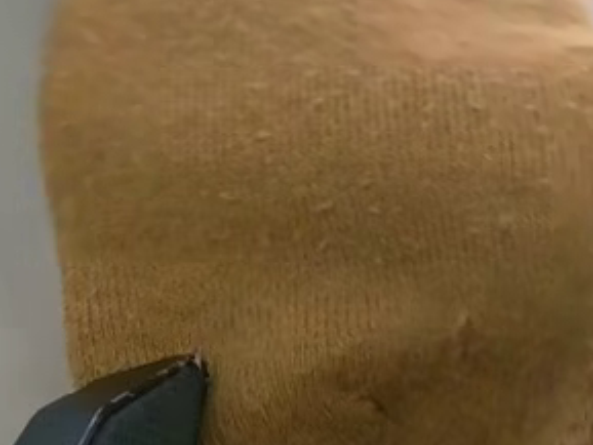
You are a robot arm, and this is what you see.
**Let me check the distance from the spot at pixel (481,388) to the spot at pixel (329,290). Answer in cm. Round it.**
Estimated: 2 centimeters.

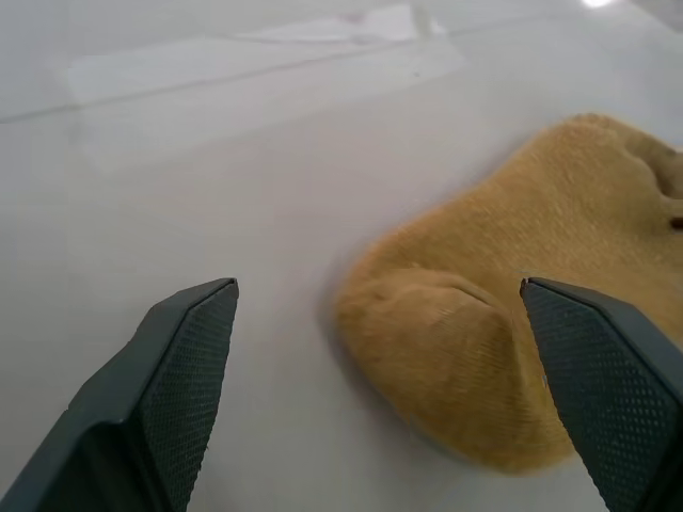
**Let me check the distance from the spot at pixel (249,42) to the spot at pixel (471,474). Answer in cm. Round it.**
Estimated: 19 centimeters.

